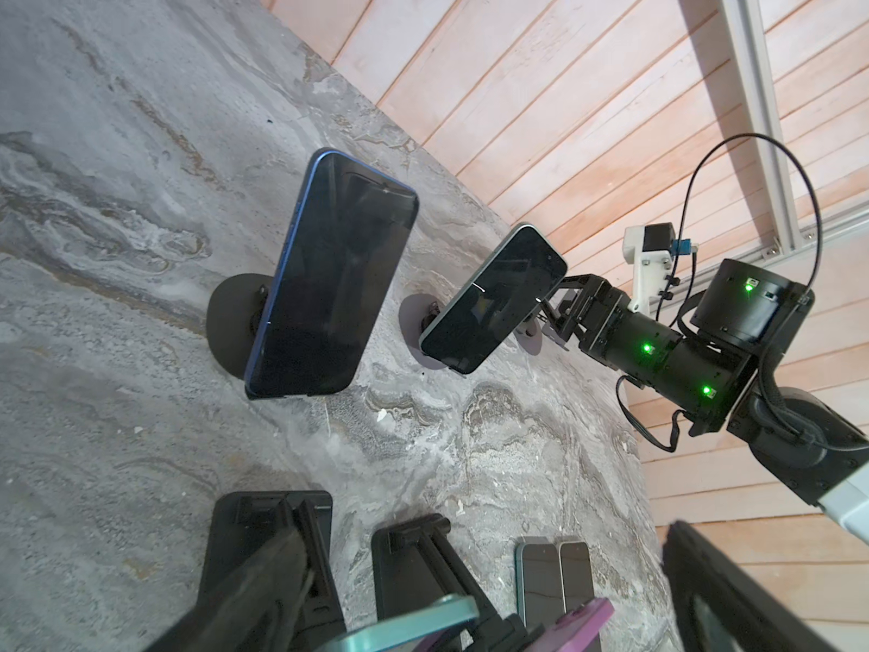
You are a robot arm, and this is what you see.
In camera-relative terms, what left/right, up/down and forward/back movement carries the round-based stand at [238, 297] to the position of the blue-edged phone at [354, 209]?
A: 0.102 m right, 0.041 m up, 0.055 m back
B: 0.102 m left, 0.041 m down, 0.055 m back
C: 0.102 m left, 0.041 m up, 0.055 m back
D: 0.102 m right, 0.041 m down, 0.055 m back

A

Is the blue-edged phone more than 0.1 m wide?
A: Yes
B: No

B

